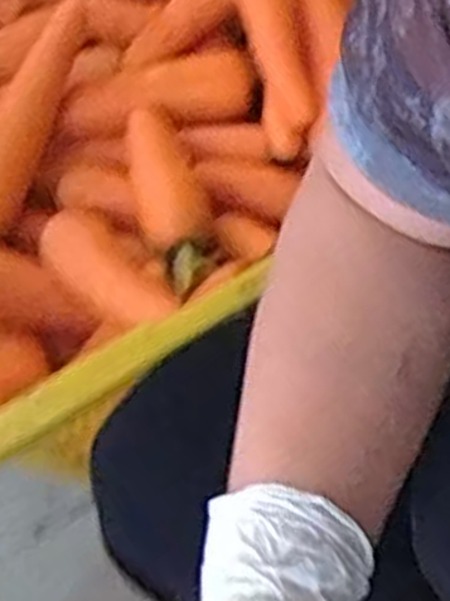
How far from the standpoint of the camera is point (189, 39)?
0.764 m

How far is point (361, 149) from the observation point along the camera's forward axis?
14.73 inches

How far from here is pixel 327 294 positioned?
391mm

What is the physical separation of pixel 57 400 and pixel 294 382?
20.3 cm

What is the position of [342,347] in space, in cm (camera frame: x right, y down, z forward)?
(4.7, 1.8, 38.1)

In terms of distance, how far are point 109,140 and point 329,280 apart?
1.282ft

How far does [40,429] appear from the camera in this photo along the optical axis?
0.547m

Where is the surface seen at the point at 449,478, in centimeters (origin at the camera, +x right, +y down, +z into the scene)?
(10.8, 8.5, 45.9)

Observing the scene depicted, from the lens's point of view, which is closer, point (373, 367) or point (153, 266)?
point (373, 367)

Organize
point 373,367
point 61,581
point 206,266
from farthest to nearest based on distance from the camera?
point 61,581, point 206,266, point 373,367

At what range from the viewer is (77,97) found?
746 millimetres

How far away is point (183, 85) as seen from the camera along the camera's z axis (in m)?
0.752

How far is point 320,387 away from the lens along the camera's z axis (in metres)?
0.378

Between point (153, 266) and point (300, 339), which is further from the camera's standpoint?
point (153, 266)

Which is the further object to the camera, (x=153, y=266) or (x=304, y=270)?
(x=153, y=266)

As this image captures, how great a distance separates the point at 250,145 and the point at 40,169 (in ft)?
0.522

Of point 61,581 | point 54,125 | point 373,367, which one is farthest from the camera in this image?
point 61,581

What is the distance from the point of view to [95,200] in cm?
73.3

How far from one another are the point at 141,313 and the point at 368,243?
0.938ft

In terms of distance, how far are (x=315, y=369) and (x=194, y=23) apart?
18.30 inches

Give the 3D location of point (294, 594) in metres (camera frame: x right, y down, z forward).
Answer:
(0.024, 0.098, 0.329)

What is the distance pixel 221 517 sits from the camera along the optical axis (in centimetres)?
35.3

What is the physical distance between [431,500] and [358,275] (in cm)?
13.3
